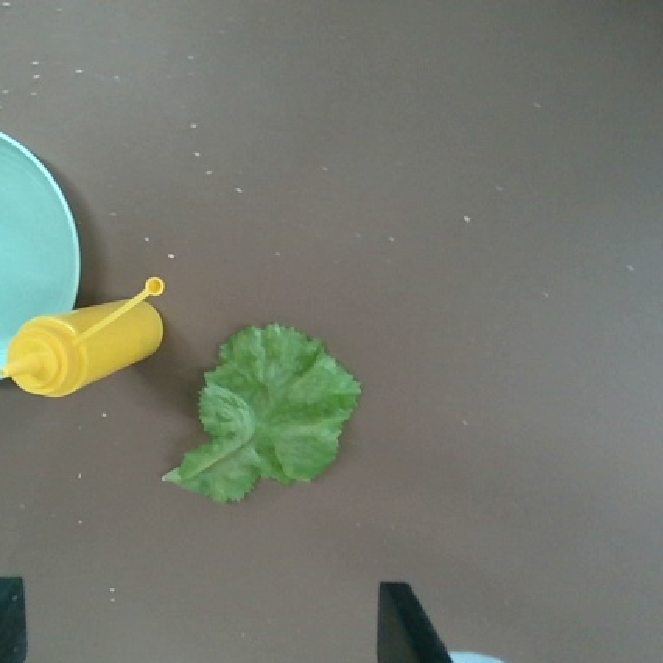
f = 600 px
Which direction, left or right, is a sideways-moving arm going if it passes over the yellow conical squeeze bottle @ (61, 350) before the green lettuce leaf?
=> Right
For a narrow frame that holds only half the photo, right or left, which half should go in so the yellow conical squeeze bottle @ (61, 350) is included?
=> Left
